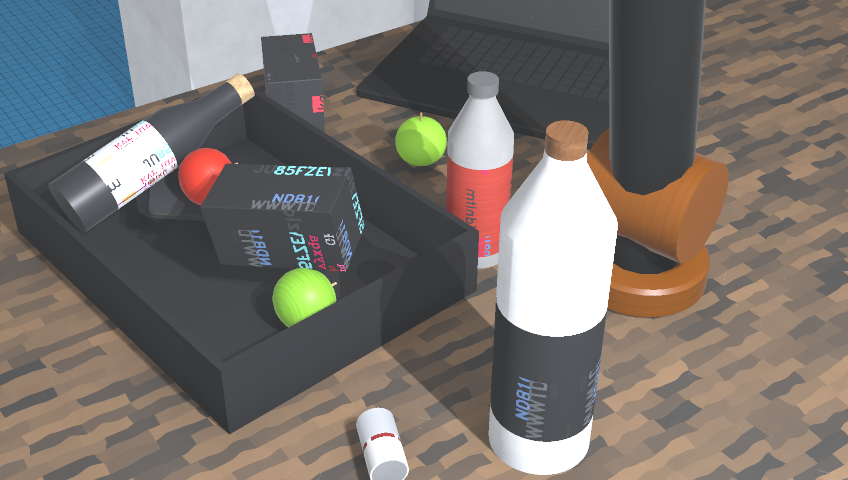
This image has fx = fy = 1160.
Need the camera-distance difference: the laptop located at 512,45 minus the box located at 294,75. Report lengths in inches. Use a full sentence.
The depth of the laptop located at 512,45 minus the depth of the box located at 294,75 comes out to 8.2 inches.
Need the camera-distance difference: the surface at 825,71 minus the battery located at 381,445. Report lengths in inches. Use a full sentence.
The depth of the surface at 825,71 minus the depth of the battery located at 381,445 comes out to 23.3 inches.
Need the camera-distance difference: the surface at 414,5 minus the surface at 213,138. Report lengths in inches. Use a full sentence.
The depth of the surface at 414,5 minus the depth of the surface at 213,138 comes out to 52.8 inches.
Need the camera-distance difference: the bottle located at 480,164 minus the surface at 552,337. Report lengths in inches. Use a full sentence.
The depth of the bottle located at 480,164 minus the depth of the surface at 552,337 comes out to 9.5 inches.
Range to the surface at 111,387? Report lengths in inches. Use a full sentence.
In camera coordinates, the surface at 111,387 has a depth of 41.8 inches.
